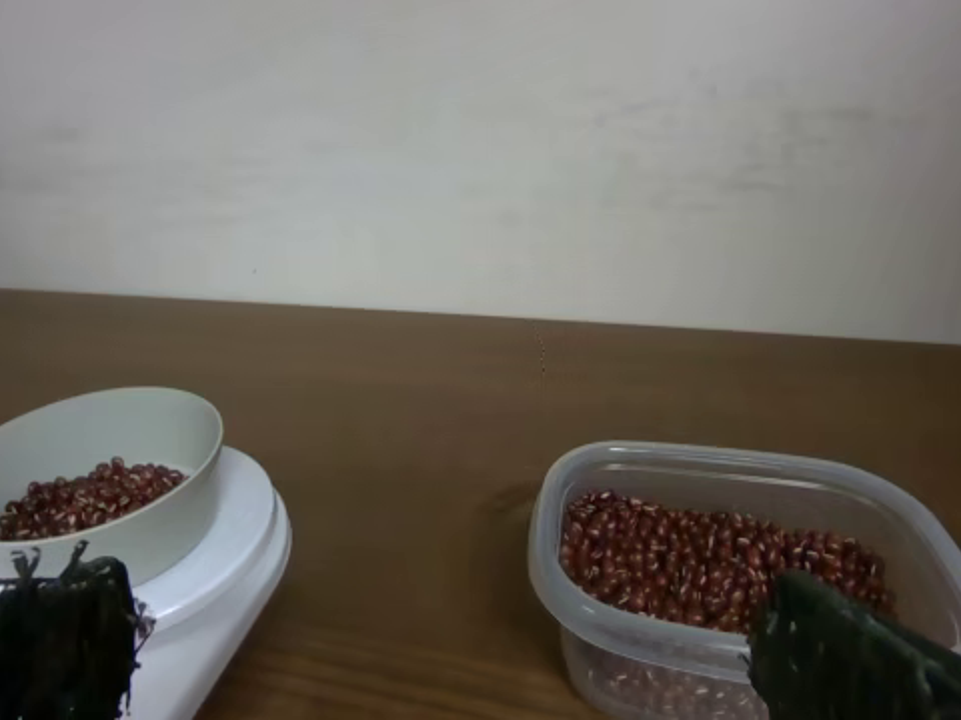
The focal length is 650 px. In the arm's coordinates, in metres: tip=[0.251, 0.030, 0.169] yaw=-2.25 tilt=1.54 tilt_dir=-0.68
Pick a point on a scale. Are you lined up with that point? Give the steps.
Scale: pixel (205, 599)
Spot straight below the gripper: below the image
Offset right in the image ≈ -0.116 m
Offset up in the image ≈ 0.139 m
Image right, in the arm's axes = (cos(yaw), sin(yaw)) = (cos(-2.25), sin(-2.25)) = (-0.628, -0.778)
Image up, in the arm's axes = (-sin(yaw), cos(yaw)) = (0.778, -0.628)
Move = offset right × image right + offset up × image up = -0.116 × (-0.628, -0.778) + 0.139 × (0.778, -0.628) = (0.181, 0.003) m
Target = tip + move = (0.251, 0.030) + (0.181, 0.003) = (0.432, 0.033) m
Distance to move = √(0.181² + 0.003²) = 0.181 m
Lined up (within 0.02 m)? 0.181 ≥ 0.02, so no
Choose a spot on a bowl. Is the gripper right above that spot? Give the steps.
Bowl: pixel (155, 427)
Spot straight below the gripper: below the image
Offset right in the image ≈ -0.168 m
Offset up in the image ≈ 0.228 m
Image right, in the arm's axes = (cos(yaw), sin(yaw)) = (cos(-2.25), sin(-2.25)) = (-0.628, -0.778)
Image up, in the arm's axes = (-sin(yaw), cos(yaw)) = (0.778, -0.628)
Move = offset right × image right + offset up × image up = -0.168 × (-0.628, -0.778) + 0.228 × (0.778, -0.628) = (0.283, -0.012) m
Target = tip + move = (0.251, 0.030) + (0.283, -0.012) = (0.534, 0.018) m
Distance to move = √(0.283² + (-0.012)²) = 0.283 m
Lined up (within 0.02 m)? 0.283 ≥ 0.02, so no
